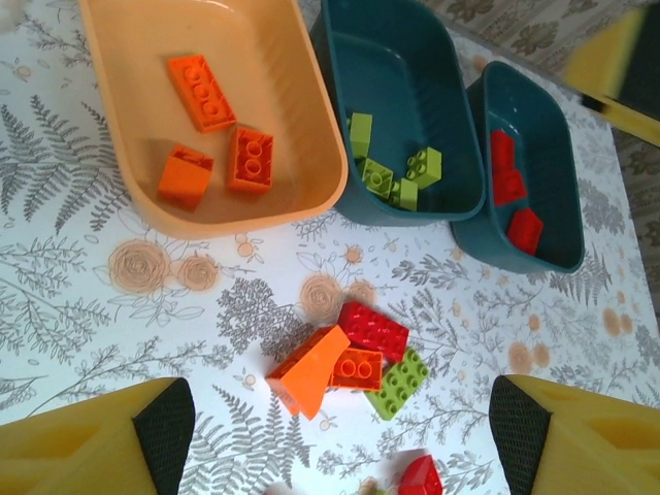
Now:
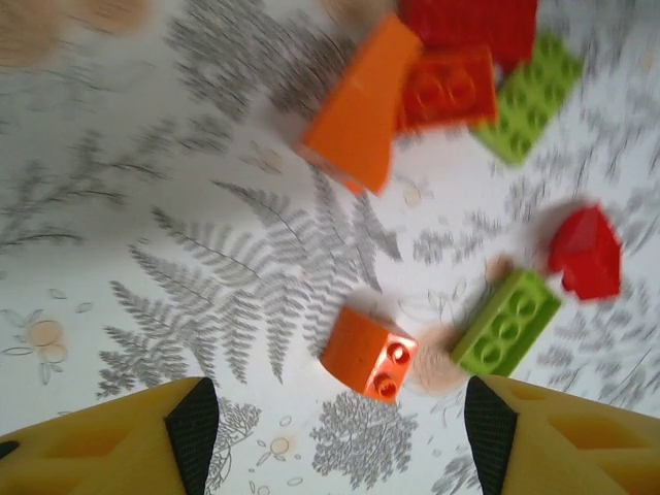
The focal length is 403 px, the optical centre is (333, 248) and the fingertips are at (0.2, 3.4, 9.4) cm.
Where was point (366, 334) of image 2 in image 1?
out of view
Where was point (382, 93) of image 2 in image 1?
[325, 363]
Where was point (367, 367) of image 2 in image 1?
out of view
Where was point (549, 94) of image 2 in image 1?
[409, 382]
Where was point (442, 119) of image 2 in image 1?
[352, 382]
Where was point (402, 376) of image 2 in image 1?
out of view
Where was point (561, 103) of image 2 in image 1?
[415, 389]
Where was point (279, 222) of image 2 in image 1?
[242, 421]
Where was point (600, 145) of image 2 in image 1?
[435, 419]
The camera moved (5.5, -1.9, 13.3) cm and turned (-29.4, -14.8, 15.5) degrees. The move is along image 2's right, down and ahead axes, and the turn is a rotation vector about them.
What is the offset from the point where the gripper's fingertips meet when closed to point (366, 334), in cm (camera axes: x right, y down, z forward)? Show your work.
Same point in image 1: out of view, so can't triangulate
Depth ~ 18.6 cm
Right of the camera = (x - centre x) * depth / focal length = (366 - 333) * 18.6 / 403 = 1.5 cm
Down from the camera = (y - centre y) * depth / focal length = (334 - 248) * 18.6 / 403 = 4.0 cm
From the fingertips = (right, down, depth) - fingertips = (1.5, 4.0, 18.6) - (0.2, 3.4, 9.4) = (1.3, 0.6, 9.2) cm
Would closing now pinch that exact spot? no
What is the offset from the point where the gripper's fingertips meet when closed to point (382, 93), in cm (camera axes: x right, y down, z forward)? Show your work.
Same point in image 1: (325, 363)
Lens distortion: small
Corrected for the turn = (325, 363) rotated by (29.4, 14.8, -15.5) degrees = (435, 136)
Parallax in x = 435 - 382 = 53 px
Pixels from centre = 435 - 333 = 102 px
Depth = (focal length * move right - pixels from centre * move ahead) / parallax = (403 * 5.5 - 102 * 13.3) / 53 = (2216.5 - 1356.6) / 53 = 859.9 / 53 = 16.2 cm
Right of the camera = (x - centre x) * depth / focal length = (382 - 333) * 16.2 / 403 = 2.0 cm
Down from the camera = (y - centre y) * depth / focal length = (93 - 248) * 16.2 / 403 = -6.2 cm
From the fingertips = (right, down, depth) - fingertips = (2.0, -6.2, 16.2) - (0.2, 3.4, 9.4) = (1.8, -9.6, 6.8) cm
Would closing now pinch that exact spot? no
